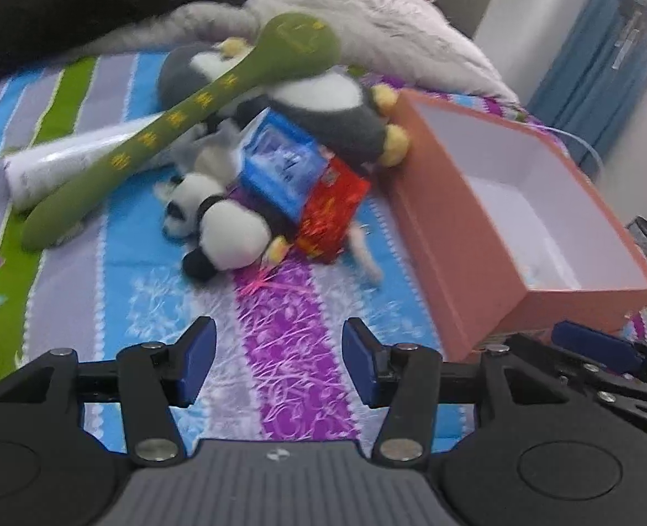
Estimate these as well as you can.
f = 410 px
Q: Depth estimate for the blue packet at (278, 166), please. Answer in cm. Format: JSON
A: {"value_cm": 40.4}
Q: Please determine whether the long green spoon-shaped plush at (193, 116) is closer to the camera than the rolled white paper at (60, 166). Format: JSON
A: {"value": false}
Q: How far does the small panda plush at (226, 226) lie from the point of view of this shot, in cm? Format: JSON
A: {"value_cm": 33.9}
Q: Depth of the open orange box at (463, 265) from the viewer, in cm? Format: JSON
A: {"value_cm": 38.2}
Q: Would you say the spot at (464, 24) or the red packet at (328, 215) is farther from the camera? Format: JSON
A: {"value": "spot at (464, 24)"}
Q: How far is the spot at (12, 276) from where the picture was taken, in cm? Format: JSON
A: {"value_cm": 27.7}
Q: How far is the spot at (622, 253) from me, looking through this camera, in cm? Format: JSON
A: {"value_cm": 47.0}
Q: What's the camera's distance to the spot at (348, 101), in cm? Format: JSON
A: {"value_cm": 47.2}
